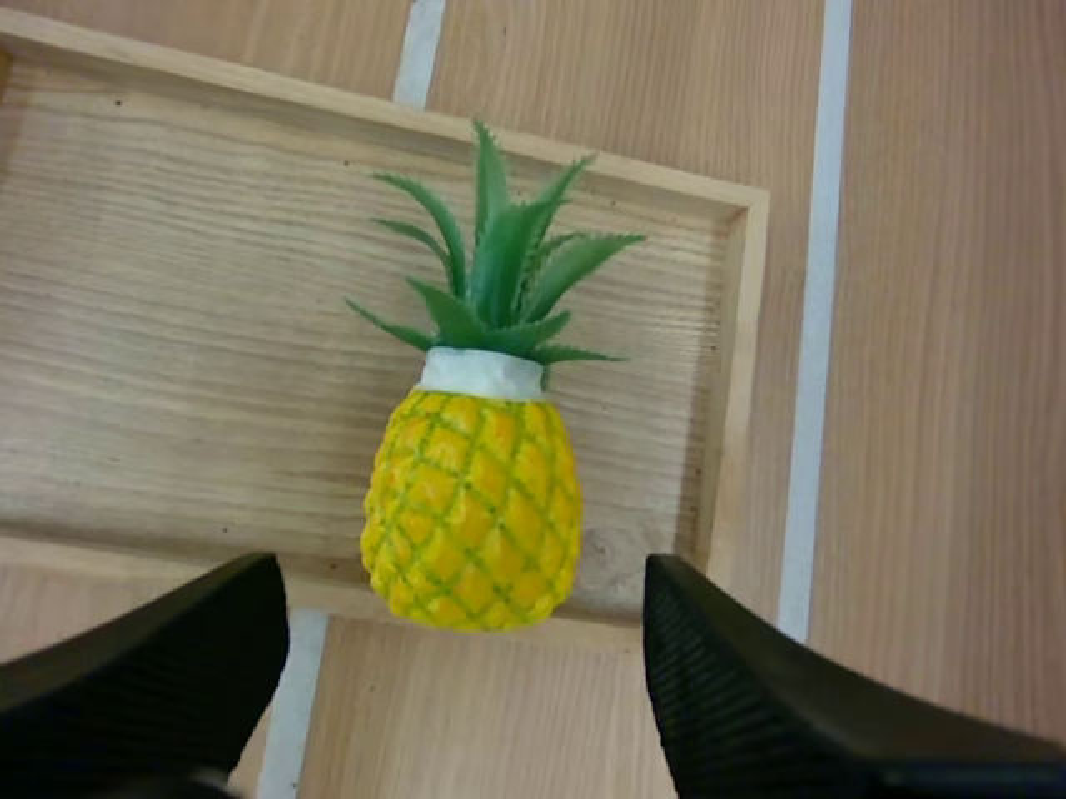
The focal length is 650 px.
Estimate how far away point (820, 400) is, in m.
0.241
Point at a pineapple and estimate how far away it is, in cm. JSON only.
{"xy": [472, 536], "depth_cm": 15.2}
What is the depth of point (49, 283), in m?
0.199
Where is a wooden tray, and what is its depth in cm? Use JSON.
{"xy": [197, 398], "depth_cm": 20.1}
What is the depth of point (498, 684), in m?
0.211
